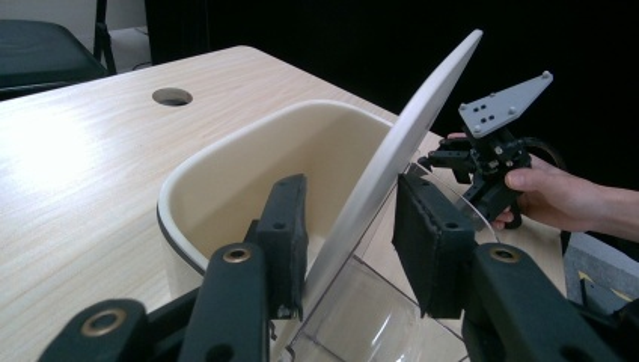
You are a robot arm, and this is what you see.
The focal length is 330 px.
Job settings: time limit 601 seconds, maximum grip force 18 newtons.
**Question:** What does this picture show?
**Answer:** A dark gripper holds a cream lid beside an open container on a wooden table, next to a clear plastic container, while a person's hand holds another black device on the right.

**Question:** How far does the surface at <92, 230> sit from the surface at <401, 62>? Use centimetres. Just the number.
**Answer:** 81.5

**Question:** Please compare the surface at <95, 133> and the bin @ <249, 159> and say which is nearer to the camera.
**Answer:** bin @ <249, 159>

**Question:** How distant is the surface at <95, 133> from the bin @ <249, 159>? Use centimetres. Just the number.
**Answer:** 26.1

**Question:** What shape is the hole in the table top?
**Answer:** The hole in the table is round.

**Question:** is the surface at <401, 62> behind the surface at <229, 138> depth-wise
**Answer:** Yep.

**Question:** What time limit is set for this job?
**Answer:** 601 seconds

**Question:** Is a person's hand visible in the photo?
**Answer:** Yes, on the right.

